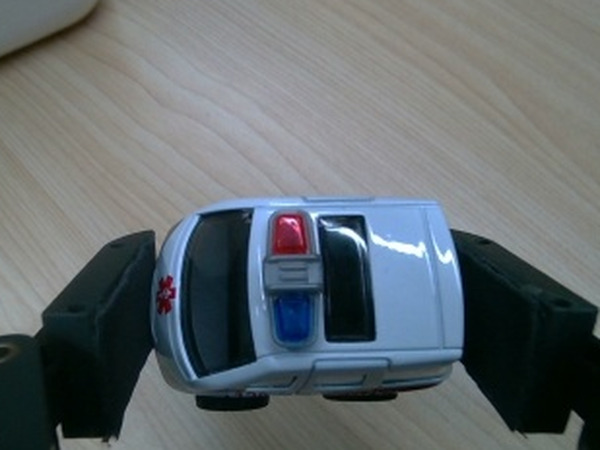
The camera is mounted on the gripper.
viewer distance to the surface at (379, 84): 0.22 m.
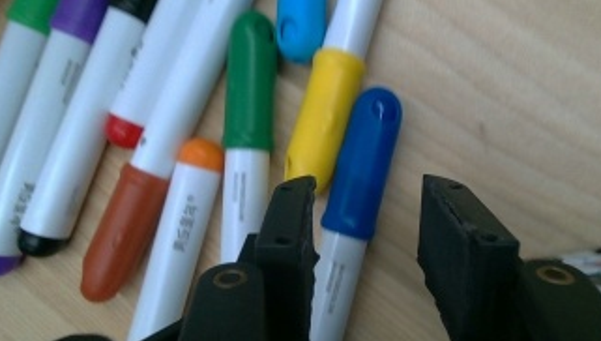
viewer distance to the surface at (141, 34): 0.15 m.
